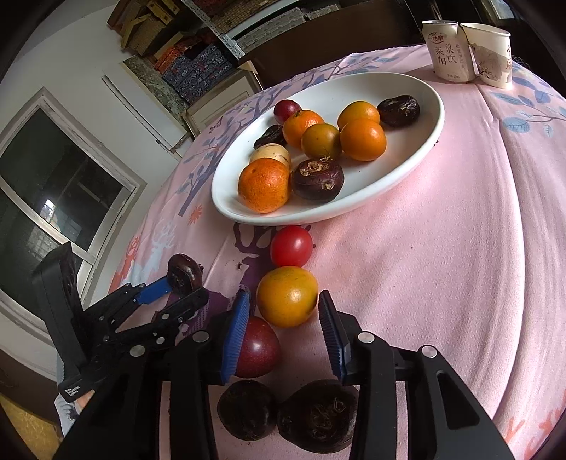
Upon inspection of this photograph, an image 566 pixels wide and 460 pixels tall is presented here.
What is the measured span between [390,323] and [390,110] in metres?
0.170

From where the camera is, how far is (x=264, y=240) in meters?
0.189

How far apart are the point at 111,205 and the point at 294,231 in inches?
55.87

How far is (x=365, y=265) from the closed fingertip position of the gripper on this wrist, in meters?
0.054

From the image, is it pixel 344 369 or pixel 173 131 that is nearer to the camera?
pixel 344 369

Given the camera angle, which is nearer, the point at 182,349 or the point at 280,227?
the point at 182,349

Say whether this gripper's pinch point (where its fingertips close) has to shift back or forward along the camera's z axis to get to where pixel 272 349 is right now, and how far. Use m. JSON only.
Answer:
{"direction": "back", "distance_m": 0.019}

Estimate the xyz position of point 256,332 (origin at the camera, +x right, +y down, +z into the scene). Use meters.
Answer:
(-0.016, 0.050, 0.112)

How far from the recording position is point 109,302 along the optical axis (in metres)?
0.172

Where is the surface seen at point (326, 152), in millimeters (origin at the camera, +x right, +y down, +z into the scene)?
(34, -72, 164)

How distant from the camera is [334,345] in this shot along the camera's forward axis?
0.078 meters

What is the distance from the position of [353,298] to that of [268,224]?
72mm

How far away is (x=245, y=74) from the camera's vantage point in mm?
890

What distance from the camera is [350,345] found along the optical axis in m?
0.074

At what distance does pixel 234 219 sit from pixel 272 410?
0.134 metres

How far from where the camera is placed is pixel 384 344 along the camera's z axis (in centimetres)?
6.9

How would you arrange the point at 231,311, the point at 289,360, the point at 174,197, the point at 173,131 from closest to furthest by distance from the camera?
the point at 231,311 < the point at 289,360 < the point at 174,197 < the point at 173,131

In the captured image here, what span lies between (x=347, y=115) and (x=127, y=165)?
137.2cm

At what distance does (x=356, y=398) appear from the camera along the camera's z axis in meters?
0.080

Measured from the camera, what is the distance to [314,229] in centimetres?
16.7

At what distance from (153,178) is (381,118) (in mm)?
1397

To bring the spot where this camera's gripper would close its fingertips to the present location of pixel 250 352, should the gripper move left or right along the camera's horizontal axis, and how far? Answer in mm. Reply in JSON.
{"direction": "left", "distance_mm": 19}

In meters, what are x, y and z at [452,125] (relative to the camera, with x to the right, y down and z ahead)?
(0.156, -0.108, 0.135)

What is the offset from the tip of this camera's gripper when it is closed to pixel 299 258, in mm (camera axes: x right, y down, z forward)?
(8, -26, 11)

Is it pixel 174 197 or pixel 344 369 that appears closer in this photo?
pixel 344 369

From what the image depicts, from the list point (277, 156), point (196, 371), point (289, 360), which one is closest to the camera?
point (196, 371)

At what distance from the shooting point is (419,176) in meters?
0.135
